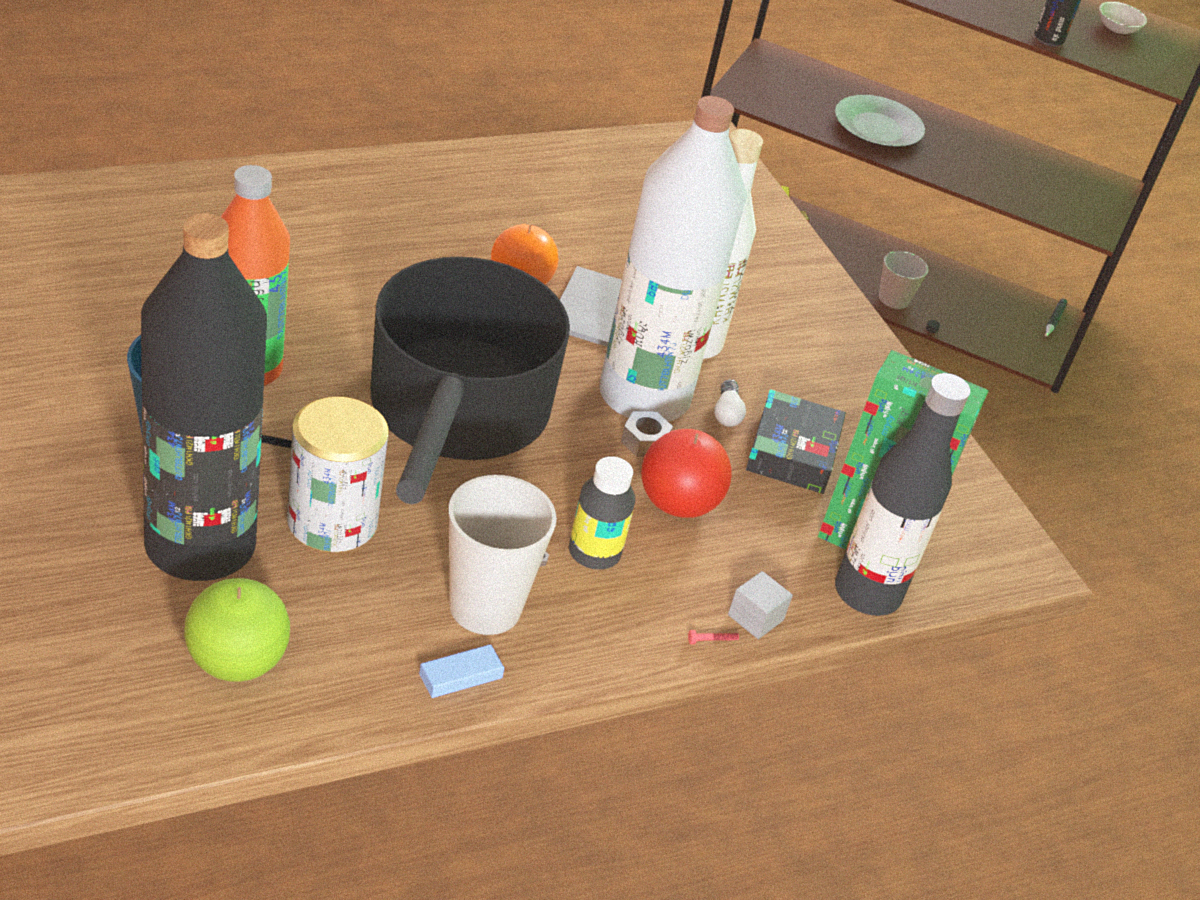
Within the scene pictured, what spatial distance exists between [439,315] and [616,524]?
1.028 feet

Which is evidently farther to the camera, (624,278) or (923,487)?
(624,278)

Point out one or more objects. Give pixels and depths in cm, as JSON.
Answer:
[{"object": "bottle", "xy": [675, 269], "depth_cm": 146.8}, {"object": "bolt", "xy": [710, 636], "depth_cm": 139.4}]

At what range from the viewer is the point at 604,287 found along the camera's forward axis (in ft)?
5.624

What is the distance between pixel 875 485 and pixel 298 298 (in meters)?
0.587

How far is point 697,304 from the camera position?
1498mm

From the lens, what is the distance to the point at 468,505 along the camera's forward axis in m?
1.345

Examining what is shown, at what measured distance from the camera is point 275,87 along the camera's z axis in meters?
3.561

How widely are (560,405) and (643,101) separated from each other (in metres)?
2.302

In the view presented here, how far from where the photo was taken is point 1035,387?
3.250 m

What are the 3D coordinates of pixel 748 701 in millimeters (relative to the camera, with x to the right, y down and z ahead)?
(221, 374, 2567)

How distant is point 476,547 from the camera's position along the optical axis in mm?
1288

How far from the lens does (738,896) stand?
7.595 feet

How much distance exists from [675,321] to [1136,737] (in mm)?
1475

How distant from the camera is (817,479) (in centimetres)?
154.4

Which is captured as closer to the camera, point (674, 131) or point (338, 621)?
point (338, 621)

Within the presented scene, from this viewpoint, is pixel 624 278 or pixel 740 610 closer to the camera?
pixel 740 610

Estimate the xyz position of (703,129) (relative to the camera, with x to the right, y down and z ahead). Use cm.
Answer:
(8.4, -26.1, 140.9)
